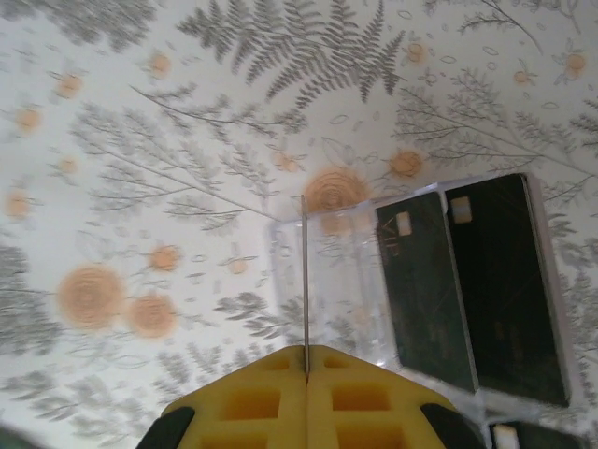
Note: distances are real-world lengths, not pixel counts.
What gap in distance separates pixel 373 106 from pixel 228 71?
4.06 inches

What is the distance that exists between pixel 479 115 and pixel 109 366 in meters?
0.302

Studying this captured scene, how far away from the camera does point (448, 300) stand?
161 millimetres

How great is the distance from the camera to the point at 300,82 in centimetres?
25.2

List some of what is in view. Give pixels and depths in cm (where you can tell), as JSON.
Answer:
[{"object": "single credit card", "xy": [306, 281]}, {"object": "floral worktop", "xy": [140, 140], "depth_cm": 24.5}, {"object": "clear tray", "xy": [341, 271]}]

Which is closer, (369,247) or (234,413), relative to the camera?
(234,413)

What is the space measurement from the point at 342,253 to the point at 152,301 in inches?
5.06

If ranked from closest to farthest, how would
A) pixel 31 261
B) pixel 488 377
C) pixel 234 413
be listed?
pixel 234 413
pixel 488 377
pixel 31 261

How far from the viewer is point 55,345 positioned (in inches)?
9.18

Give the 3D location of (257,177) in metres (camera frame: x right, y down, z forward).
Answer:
(-0.030, -0.032, 0.246)

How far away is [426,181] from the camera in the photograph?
0.824ft

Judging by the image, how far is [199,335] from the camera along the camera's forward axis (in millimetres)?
237

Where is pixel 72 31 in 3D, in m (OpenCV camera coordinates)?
(-0.158, -0.133, 0.249)

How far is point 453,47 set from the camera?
259 millimetres

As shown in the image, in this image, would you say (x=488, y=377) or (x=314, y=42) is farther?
(x=314, y=42)

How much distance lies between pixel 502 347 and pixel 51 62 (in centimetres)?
31.6

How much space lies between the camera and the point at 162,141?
24.6 cm

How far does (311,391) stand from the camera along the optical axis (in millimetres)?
68
